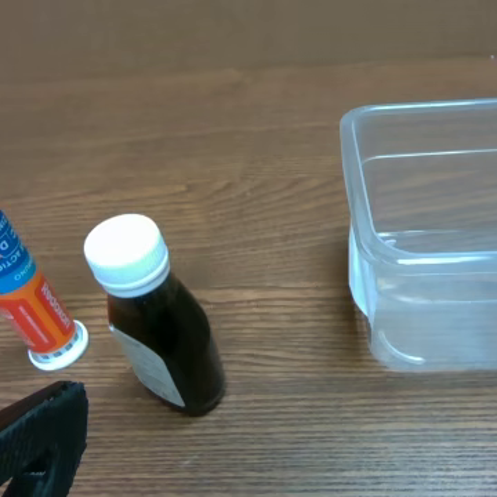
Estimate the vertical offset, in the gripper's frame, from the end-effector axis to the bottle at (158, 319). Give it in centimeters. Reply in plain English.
It's 3.8 cm down in the gripper's frame.
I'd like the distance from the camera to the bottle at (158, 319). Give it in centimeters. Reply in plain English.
It's about 18.9 cm away.
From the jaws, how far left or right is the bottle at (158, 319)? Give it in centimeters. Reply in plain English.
5.9 cm to the left, more or less.
